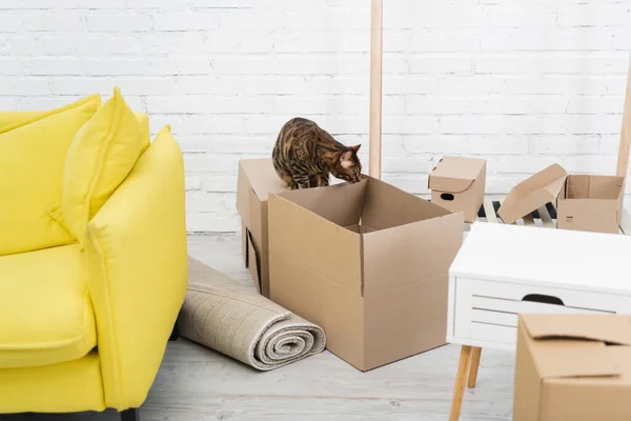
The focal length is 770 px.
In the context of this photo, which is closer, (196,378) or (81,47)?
(196,378)

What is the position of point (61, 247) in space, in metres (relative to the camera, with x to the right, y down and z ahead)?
(-0.62, 0.09, 1.89)

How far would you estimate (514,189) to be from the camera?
2760mm

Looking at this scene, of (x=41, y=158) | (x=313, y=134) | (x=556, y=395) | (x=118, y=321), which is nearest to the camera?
(x=556, y=395)

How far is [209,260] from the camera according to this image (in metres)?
2.79

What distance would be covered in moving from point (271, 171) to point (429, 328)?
82 cm

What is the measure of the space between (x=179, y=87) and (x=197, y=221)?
1.76 feet

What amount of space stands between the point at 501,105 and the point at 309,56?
747 millimetres

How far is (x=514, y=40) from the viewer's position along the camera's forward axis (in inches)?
112

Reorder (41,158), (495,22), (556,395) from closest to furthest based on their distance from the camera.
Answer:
(556,395), (41,158), (495,22)

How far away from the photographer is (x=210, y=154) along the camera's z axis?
301 cm

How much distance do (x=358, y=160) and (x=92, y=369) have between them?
103 cm

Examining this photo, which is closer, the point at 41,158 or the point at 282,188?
the point at 41,158

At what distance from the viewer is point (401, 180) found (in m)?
3.02

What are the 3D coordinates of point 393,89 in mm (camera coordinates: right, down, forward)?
(296, -456, 2922)

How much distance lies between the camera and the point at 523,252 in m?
1.64

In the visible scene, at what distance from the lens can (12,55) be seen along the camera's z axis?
292 cm

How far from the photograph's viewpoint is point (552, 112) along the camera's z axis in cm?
292

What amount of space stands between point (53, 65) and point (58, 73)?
3 centimetres

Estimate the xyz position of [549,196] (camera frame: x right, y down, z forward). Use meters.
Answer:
(0.78, -0.05, 2.58)

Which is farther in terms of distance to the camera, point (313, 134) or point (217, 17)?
point (217, 17)

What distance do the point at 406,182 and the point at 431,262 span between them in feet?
3.49

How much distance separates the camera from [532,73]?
288 centimetres
